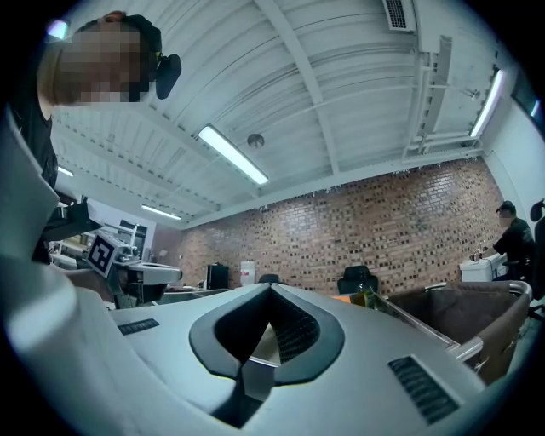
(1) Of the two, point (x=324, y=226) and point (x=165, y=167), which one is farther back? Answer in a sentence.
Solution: Point (x=165, y=167) is the more distant one.
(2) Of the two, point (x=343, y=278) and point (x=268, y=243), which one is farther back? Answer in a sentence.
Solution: Point (x=268, y=243) is the more distant one.
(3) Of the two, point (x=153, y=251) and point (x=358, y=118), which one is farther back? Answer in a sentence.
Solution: Point (x=153, y=251) is the more distant one.
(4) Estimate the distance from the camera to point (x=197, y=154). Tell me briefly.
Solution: 2.56 m from the camera.
